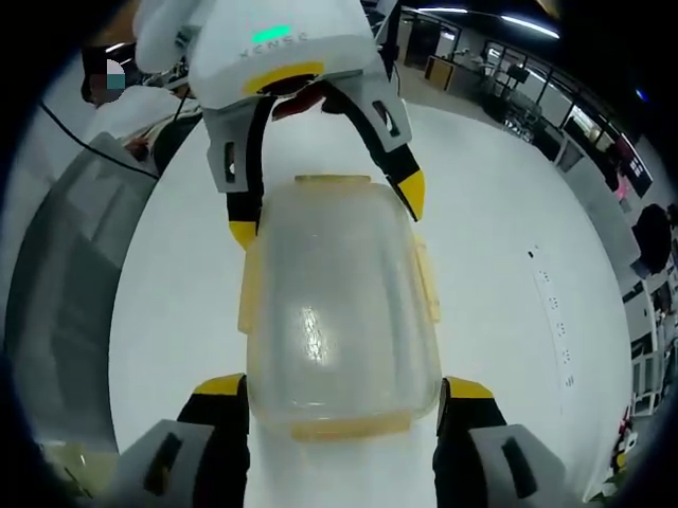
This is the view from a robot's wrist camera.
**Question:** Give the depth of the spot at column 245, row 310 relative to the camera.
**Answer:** about 12.0 centimetres

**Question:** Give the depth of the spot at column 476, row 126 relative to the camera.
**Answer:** about 45.9 centimetres

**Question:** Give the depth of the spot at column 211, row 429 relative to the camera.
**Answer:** about 5.3 centimetres

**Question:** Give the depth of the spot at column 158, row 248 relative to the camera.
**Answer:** about 21.2 centimetres

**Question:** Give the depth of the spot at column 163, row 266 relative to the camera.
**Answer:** about 20.2 centimetres

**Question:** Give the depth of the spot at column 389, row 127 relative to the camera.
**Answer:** about 11.4 centimetres

